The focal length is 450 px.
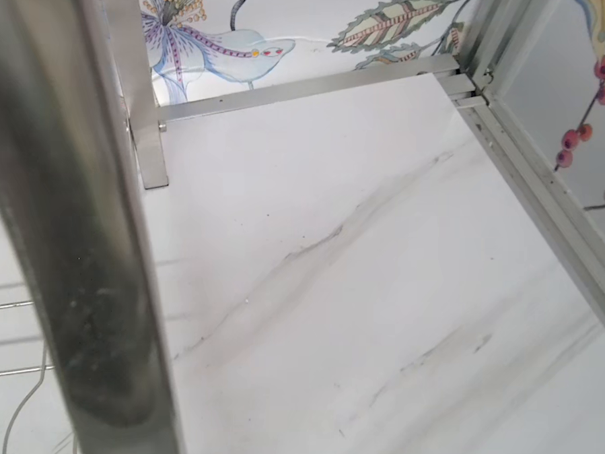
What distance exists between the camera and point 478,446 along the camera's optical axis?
11.02 inches

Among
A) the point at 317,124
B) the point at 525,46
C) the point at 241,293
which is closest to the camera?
the point at 241,293

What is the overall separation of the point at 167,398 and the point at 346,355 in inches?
9.07

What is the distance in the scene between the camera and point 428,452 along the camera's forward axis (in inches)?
10.73

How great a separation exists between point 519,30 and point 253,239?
11.71 inches

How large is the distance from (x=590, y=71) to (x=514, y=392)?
253 mm

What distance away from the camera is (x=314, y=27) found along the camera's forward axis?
449mm

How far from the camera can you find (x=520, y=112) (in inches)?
19.47

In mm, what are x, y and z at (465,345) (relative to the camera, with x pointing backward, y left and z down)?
(-313, -92, 69)

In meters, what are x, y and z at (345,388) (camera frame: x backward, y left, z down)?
(-0.285, -0.022, 0.091)

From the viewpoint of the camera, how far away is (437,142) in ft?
1.343

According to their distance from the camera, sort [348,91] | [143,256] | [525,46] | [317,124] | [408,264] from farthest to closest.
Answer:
[525,46] > [348,91] > [317,124] > [408,264] > [143,256]

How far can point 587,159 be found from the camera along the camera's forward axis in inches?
17.38

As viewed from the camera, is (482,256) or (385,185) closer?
(482,256)

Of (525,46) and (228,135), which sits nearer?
(228,135)

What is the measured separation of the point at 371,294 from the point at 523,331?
87 millimetres

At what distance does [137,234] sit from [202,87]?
0.406m

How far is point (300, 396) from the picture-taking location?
0.908 feet

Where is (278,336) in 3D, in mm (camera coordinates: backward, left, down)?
(-296, 18, 66)

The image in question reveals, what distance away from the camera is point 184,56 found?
0.422 meters

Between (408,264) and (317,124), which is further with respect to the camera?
(317,124)

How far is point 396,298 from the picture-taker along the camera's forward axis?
1.064ft

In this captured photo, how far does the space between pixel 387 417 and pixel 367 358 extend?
0.110 feet
